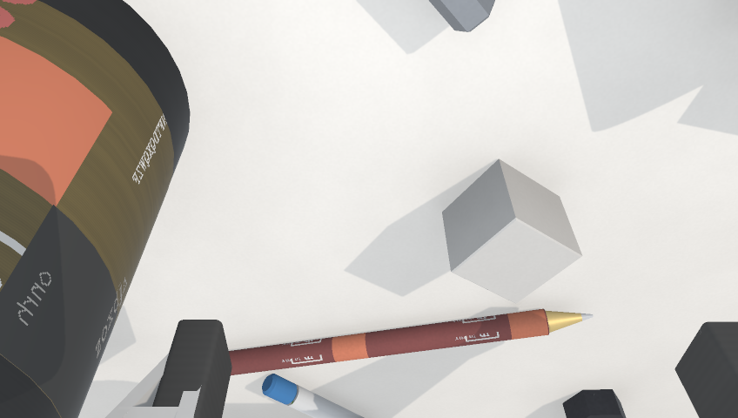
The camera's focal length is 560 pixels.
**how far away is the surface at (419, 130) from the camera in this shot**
about 0.130 m

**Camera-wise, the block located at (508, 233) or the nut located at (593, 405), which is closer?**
the block

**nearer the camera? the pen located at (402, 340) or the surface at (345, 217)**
the surface at (345, 217)

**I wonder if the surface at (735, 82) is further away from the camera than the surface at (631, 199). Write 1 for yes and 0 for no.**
0

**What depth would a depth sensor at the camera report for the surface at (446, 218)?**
about 0.144 m

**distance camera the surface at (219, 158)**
about 0.135 m

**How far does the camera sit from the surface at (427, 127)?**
about 0.130 m

